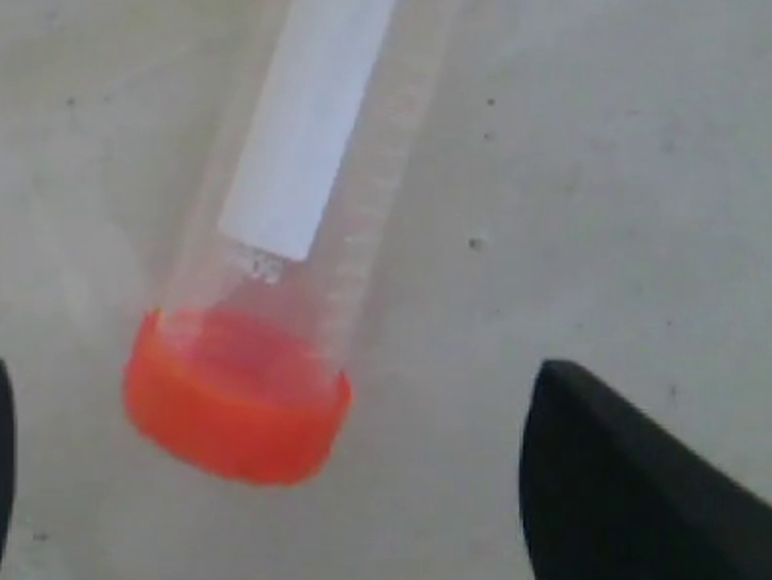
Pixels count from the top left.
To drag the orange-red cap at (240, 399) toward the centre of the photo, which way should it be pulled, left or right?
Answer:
right
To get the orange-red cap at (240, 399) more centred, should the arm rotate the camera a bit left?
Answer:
yes
